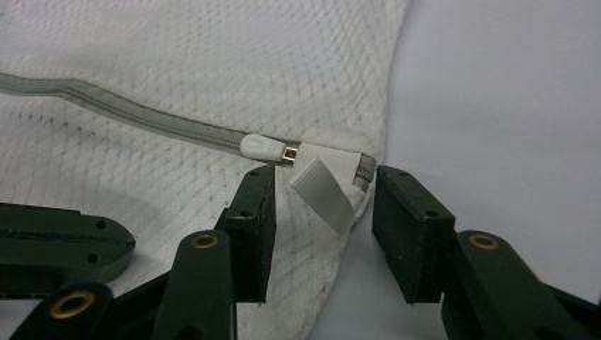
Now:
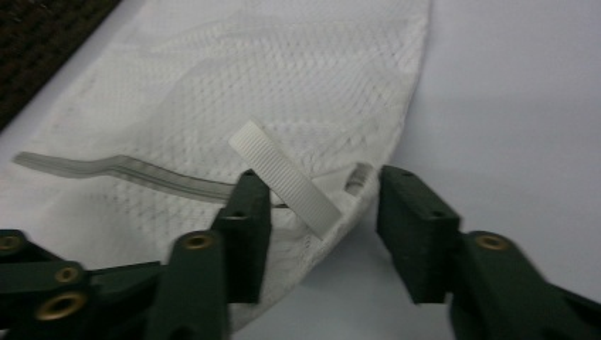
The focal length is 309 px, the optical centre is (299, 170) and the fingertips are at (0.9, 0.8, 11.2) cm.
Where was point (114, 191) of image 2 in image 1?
[62, 115]
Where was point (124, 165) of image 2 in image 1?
[78, 88]
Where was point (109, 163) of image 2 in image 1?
[59, 85]
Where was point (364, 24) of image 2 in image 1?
out of view
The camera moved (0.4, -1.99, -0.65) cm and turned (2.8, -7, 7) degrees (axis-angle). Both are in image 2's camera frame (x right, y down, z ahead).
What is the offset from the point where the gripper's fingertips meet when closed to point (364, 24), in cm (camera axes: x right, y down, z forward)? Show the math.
Match in image 1: out of view, so can't triangulate
Depth ≈ 19.3 cm
Right of the camera = (x - centre x) × depth / focal length = (364 - 299) × 19.3 / 309 = 4.1 cm
Down from the camera = (y - centre y) × depth / focal length = (24 - 170) × 19.3 / 309 = -9.1 cm
Offset = (right, down, depth) - fingertips = (4.1, -9.1, 19.3) - (0.9, 0.8, 11.2) = (3.2, -9.9, 8.1) cm
Between the fingers? no
